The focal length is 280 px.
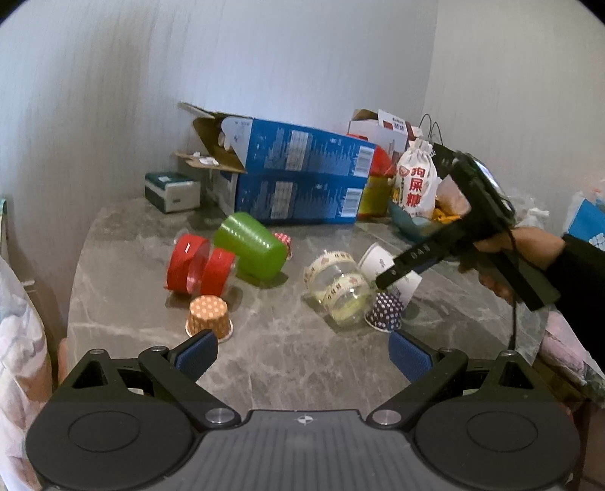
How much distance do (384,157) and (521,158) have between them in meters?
0.538

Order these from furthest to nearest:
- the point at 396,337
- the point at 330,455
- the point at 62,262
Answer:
1. the point at 62,262
2. the point at 396,337
3. the point at 330,455

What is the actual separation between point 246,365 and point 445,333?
252 mm

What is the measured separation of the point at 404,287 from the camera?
0.332 meters

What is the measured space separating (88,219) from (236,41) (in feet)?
1.860

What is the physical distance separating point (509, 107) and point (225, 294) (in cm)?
106.7

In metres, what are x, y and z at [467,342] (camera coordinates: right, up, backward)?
(0.216, -0.098, -0.314)

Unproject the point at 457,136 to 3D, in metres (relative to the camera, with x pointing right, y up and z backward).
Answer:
(0.590, 0.496, -0.868)

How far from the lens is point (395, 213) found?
60.9 centimetres

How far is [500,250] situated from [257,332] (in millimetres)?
259

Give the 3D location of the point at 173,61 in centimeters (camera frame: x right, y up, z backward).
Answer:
(-29.6, 47.2, -46.8)

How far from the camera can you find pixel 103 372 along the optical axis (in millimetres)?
70

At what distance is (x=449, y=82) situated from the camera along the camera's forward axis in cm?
82.3

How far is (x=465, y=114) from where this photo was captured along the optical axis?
815mm

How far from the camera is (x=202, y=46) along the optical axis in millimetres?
482

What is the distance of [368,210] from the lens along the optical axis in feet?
2.341

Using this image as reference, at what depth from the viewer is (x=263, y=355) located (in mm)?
250

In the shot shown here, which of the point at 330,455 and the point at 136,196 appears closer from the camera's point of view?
the point at 330,455

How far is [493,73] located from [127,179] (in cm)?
123.2

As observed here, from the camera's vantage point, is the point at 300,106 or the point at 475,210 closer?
the point at 475,210

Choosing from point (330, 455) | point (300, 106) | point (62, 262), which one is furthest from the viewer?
point (300, 106)

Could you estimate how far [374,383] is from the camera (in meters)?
0.240

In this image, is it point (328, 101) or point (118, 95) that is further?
point (328, 101)
